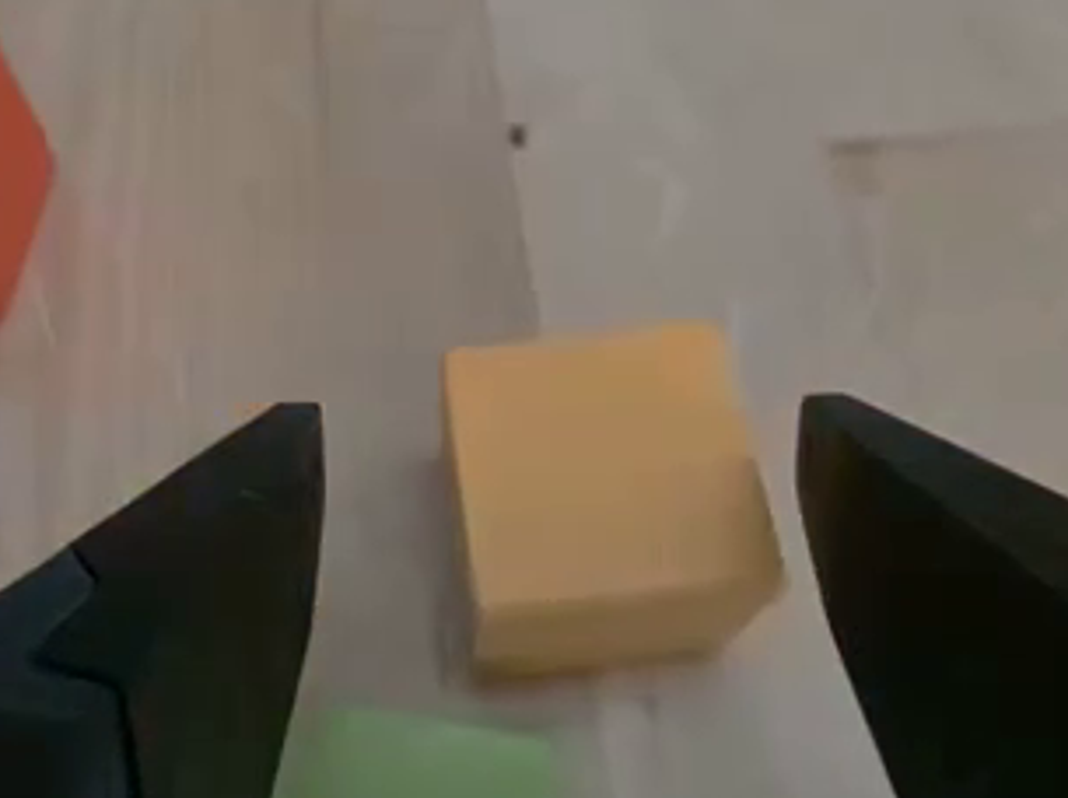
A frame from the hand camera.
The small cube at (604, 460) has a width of 29 mm.
